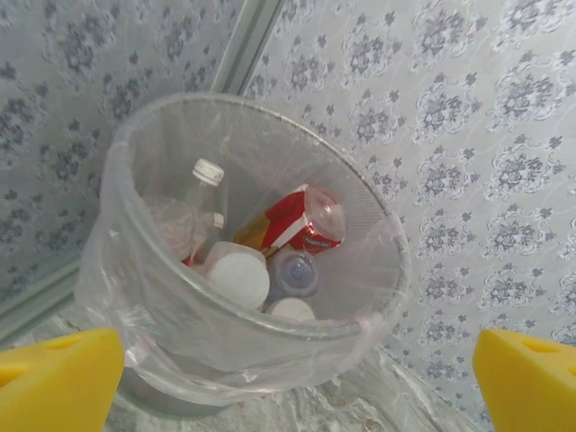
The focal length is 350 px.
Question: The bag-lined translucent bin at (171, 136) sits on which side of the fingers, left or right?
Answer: Left

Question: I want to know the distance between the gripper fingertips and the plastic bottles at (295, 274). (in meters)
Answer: Around 0.267 m

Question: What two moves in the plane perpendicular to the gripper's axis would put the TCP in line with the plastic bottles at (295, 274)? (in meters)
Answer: Left 0.001 m; down 0.136 m

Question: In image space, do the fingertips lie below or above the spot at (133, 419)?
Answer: Above

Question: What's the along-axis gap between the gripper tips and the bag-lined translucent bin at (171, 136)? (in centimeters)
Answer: Around 25.9 cm

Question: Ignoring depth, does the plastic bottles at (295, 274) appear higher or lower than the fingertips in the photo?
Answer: Higher

